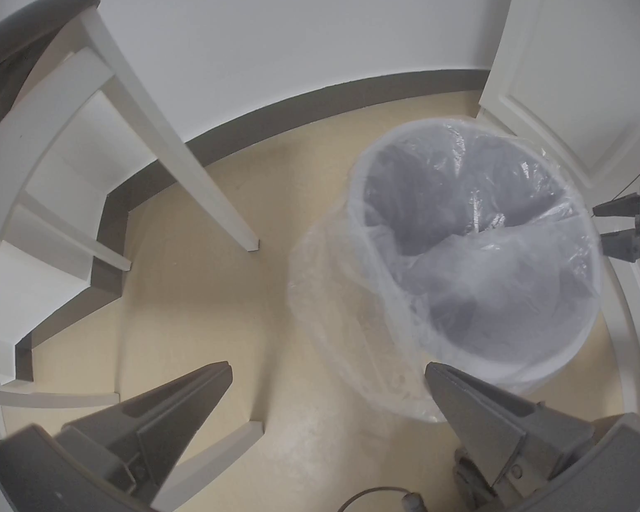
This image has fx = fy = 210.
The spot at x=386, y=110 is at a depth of 21.8 inches.
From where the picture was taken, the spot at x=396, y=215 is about 7.6 inches away.
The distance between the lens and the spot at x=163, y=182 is 20.6 inches.
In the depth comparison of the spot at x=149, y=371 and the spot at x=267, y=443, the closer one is the spot at x=267, y=443.
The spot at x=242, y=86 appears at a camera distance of 16.2 inches.
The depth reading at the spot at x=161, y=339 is 14.5 inches.
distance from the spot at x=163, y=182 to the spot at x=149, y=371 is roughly 19.7 inches
